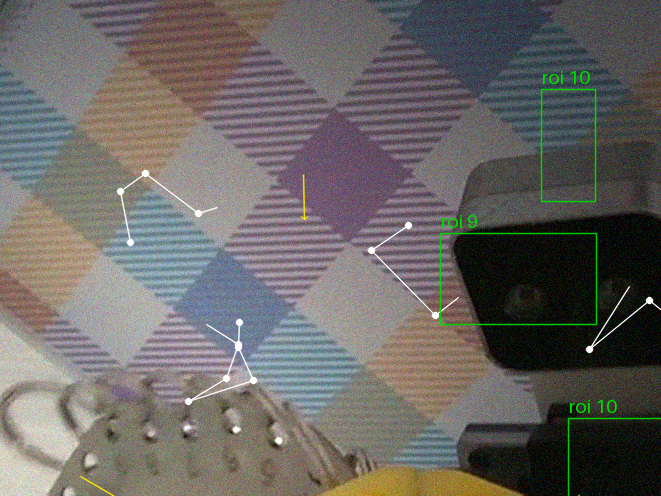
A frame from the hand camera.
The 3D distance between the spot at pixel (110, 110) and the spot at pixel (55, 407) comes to 26.9 cm.
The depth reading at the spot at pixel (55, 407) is 67.8 cm.
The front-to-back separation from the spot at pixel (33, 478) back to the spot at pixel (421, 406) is 11.2 cm.
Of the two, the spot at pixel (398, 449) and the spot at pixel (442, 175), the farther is the spot at pixel (398, 449).
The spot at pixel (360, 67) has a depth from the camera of 63.4 cm.
